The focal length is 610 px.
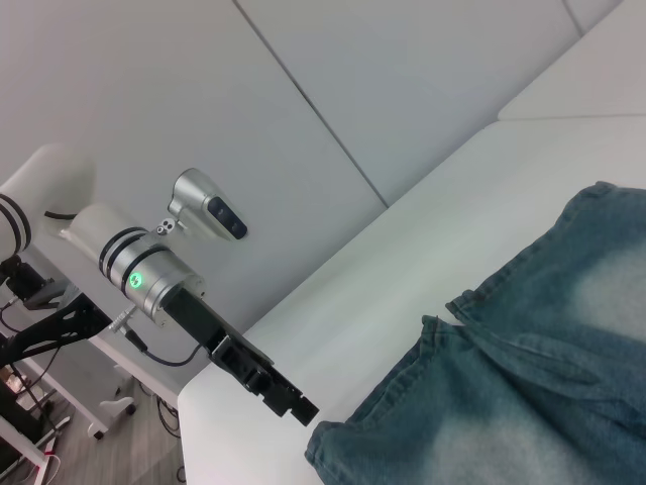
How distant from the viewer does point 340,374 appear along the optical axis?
59.2cm

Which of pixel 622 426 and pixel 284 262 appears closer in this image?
pixel 622 426

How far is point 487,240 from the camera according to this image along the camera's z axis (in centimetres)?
61.6

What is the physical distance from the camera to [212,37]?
77.6 centimetres

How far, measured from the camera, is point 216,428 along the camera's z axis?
0.670 metres

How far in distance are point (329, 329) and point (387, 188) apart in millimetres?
287

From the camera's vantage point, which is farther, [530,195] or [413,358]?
[530,195]

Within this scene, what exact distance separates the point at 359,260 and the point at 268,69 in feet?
0.913

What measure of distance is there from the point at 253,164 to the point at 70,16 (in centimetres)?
27.6

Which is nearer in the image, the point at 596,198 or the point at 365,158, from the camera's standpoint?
the point at 596,198

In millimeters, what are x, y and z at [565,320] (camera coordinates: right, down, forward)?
(170, 55, 443)

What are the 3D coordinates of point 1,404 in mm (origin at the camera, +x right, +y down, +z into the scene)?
(-1838, 900, 3457)

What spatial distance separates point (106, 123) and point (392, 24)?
40.0cm

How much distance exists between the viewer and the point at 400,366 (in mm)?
517

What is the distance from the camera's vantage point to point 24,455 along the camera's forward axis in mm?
3254

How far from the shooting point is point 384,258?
0.749 m

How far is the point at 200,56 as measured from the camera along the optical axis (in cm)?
77.6
